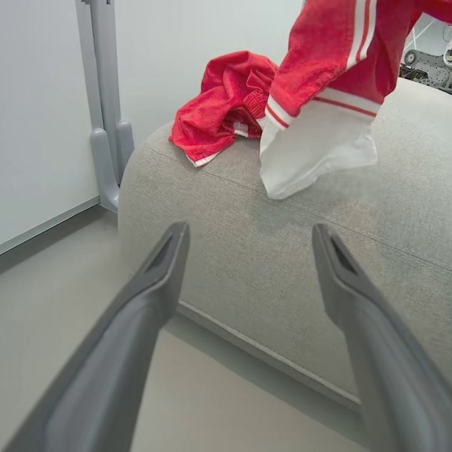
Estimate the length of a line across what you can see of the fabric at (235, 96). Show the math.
Actual span ≈ 15.9 cm
Edges: (193, 164), (262, 56)
Apparent span = √((262 - 193)² + (164 - 56)²) = 128 px
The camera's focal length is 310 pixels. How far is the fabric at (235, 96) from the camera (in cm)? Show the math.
Distance = focal length · actual span / apparent span = 310 · 15.9 / 128 = 38.5 cm
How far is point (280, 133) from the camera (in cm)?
29.3
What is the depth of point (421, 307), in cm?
30.1
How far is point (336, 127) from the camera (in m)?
0.297
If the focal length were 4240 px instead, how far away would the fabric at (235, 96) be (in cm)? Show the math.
Distance = focal length · actual span / apparent span = 4240 · 15.9 / 128 = 526.7 cm
